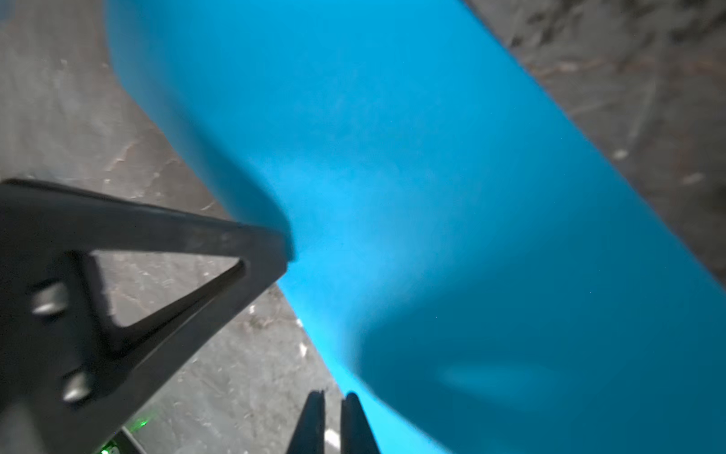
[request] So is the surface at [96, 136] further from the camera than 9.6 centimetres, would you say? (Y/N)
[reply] Y.
